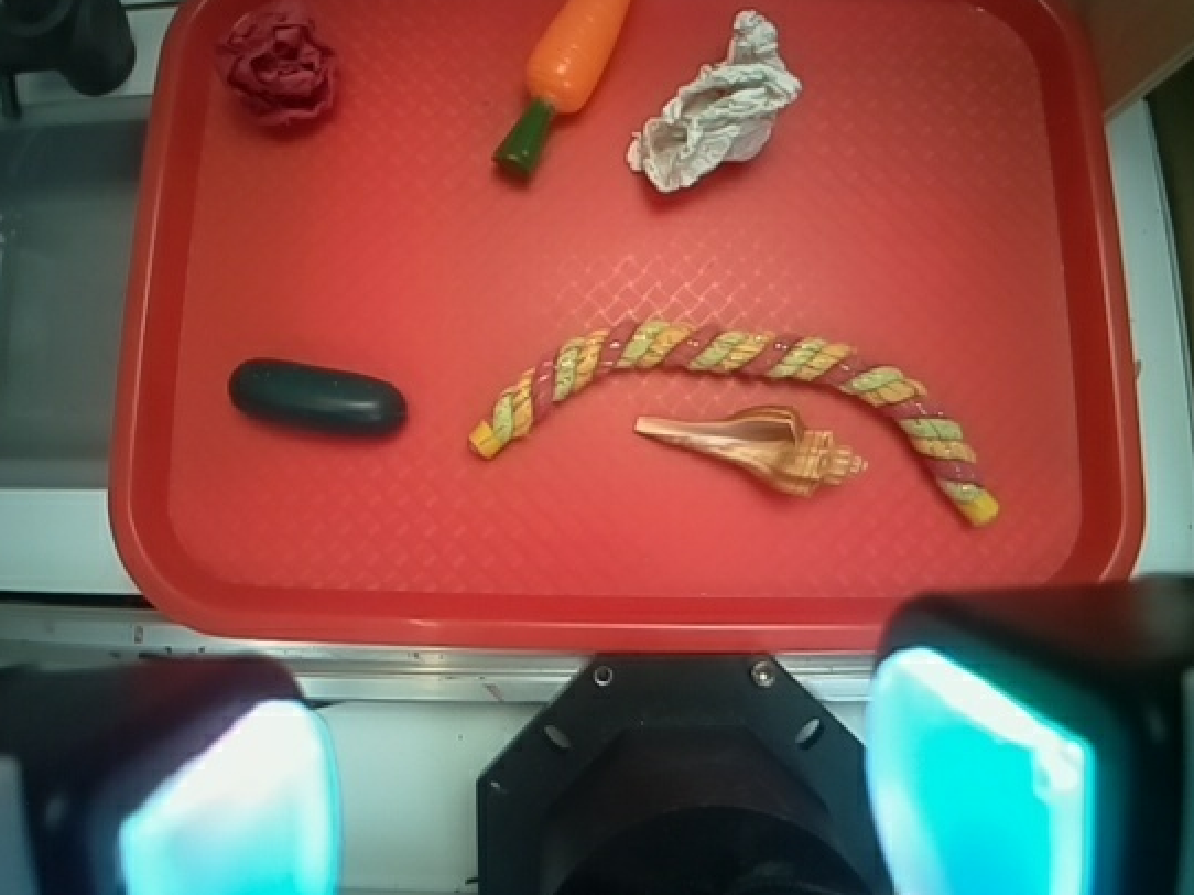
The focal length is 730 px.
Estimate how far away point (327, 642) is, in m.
0.25
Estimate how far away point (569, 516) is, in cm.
26.4
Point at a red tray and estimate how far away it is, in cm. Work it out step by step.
Position in the image: (626, 607)
Opposite edges: (128, 292), (1122, 292)
Size in pixels = 1122 - 128 = 994 px
Real size ≈ 37.2 cm
Depth = focal length × real size / size in pixels = 730 × 37.2 / 994 = 27.3 cm
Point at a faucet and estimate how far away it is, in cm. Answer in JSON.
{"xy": [29, 12], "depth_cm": 24.2}
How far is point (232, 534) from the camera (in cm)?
26.4
